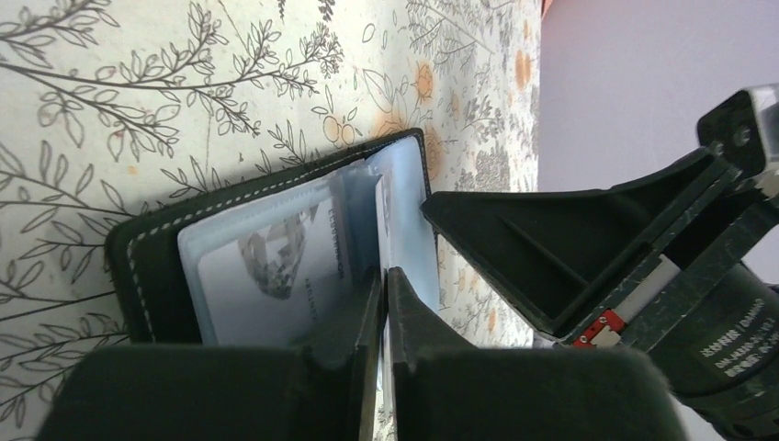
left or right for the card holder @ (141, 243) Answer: Left.
